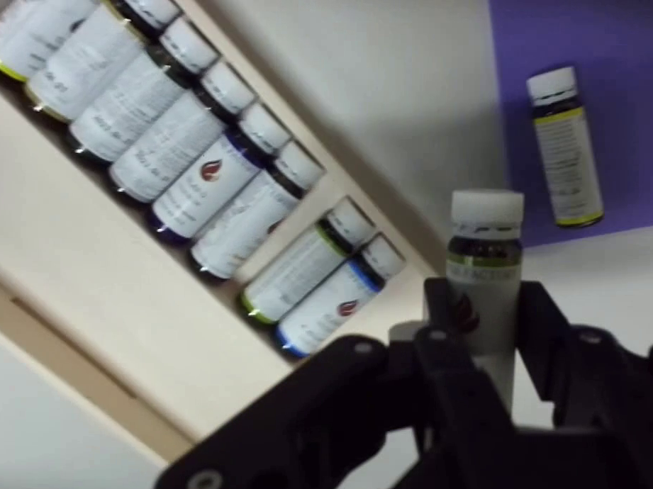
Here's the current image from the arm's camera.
Grasp planning: width of the small bottle at <561, 125>?
=> The small bottle at <561, 125>: about 0.9 inches.
